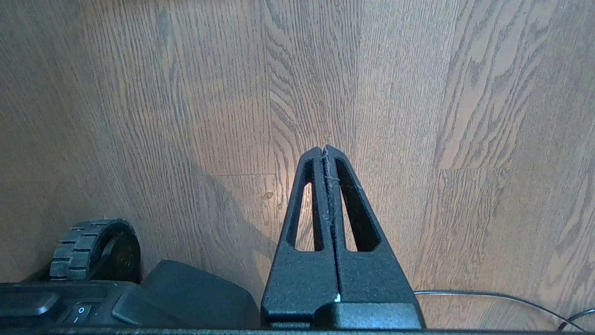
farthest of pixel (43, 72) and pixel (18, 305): Pixel (43, 72)
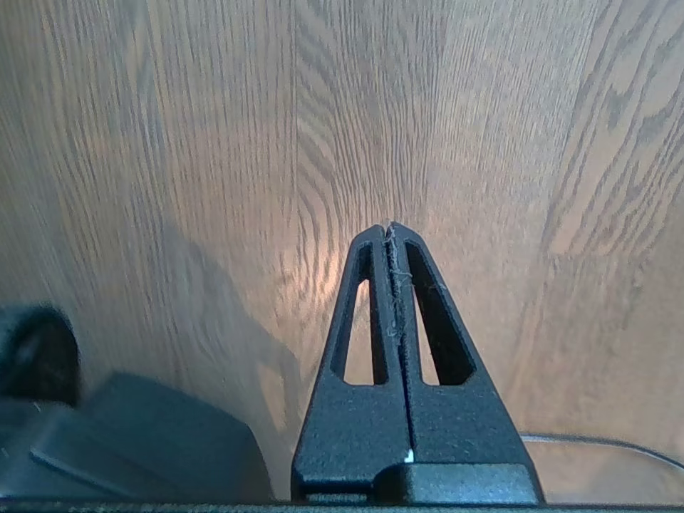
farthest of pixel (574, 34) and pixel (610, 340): Pixel (610, 340)
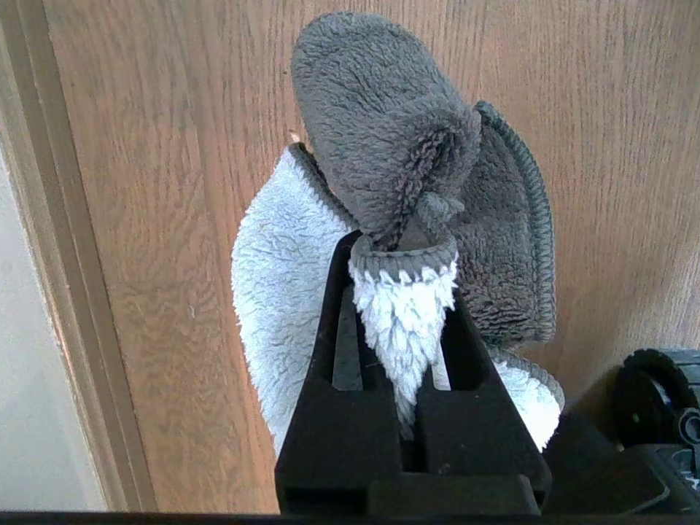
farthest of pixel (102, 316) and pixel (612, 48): Pixel (102, 316)
